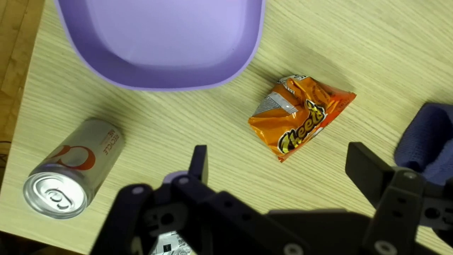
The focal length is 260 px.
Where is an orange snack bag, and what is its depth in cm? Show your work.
Position in the image: (300, 117)
Edges: (261, 140), (324, 84)
Apparent span = sqrt((324 - 261)**2 + (140 - 84)**2) = 84 px
True span ~ 8.3 cm
Distance = focal length * true span / apparent span = 260 * 8.3 / 84 = 25.7 cm
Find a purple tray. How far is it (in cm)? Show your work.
Position in the image: (170, 39)
Edges: (72, 45), (258, 45)
Apparent span = 258 - 72 = 186 px
True span ~ 17.5 cm
Distance = focal length * true span / apparent span = 260 * 17.5 / 186 = 24.5 cm
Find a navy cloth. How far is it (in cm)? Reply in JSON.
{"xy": [425, 137], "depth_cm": 32.2}
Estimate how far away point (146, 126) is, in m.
0.317
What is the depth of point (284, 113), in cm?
24.5
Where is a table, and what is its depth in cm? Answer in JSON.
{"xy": [219, 124], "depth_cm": 31.9}
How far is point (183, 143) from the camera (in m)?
0.329
